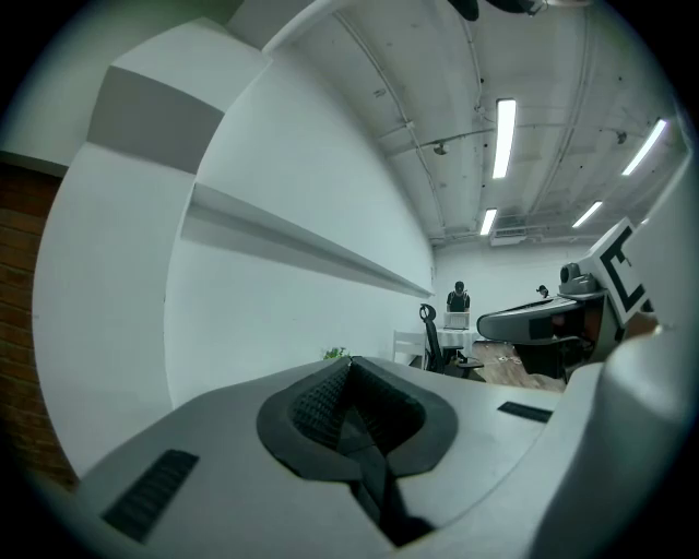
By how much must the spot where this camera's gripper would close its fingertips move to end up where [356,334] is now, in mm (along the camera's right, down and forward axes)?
(54, 442, 1254)

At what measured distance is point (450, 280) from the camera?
475.8 cm

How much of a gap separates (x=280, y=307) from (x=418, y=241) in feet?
10.310

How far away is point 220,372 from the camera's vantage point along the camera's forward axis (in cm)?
52.4

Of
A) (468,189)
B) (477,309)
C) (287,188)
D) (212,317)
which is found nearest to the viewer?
(212,317)

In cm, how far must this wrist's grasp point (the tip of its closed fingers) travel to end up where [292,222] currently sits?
71.1

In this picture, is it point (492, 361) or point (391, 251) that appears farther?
point (492, 361)

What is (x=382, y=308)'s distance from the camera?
1836mm

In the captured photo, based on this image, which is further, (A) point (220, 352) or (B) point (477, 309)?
(B) point (477, 309)

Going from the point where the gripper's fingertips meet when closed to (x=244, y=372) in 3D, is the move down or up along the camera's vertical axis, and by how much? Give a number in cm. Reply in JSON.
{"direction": "down", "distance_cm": 37.8}

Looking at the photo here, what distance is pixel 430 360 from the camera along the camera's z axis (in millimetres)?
1517

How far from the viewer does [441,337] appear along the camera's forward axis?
2176 millimetres

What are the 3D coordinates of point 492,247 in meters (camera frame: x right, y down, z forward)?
(4.403, -0.910, 4.146)

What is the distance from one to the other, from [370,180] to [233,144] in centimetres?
128.9

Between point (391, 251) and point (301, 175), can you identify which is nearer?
point (301, 175)

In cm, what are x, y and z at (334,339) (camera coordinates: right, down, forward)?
(-10.4, 44.4, 113.1)

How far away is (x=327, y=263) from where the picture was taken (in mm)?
1111

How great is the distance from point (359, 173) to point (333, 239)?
2.613 ft

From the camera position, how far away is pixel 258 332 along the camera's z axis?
0.690 metres

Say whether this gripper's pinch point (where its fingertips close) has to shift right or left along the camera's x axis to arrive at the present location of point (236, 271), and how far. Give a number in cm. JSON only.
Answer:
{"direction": "left", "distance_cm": 48.9}

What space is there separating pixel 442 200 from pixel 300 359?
3.935 m

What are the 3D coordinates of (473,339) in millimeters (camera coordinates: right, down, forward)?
(1798, 906, 1988)

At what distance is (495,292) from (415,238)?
3.442 m

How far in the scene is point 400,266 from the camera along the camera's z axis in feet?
6.483

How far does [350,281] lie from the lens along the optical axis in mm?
1321

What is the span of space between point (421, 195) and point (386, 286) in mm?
2178

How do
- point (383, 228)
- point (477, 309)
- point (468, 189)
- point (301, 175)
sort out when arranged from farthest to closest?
1. point (477, 309)
2. point (468, 189)
3. point (383, 228)
4. point (301, 175)
